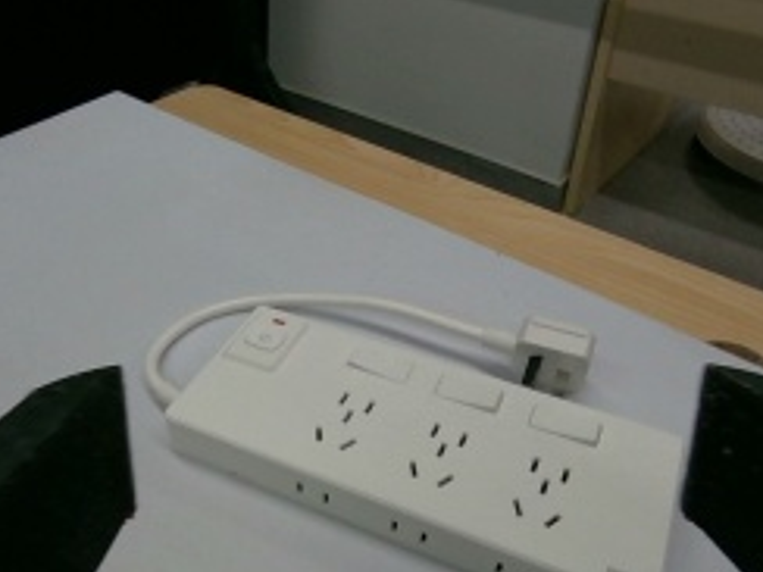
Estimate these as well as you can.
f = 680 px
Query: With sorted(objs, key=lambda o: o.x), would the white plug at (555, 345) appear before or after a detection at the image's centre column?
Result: After
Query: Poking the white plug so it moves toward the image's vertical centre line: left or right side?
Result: Right
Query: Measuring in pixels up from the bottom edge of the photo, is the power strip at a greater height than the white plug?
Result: No
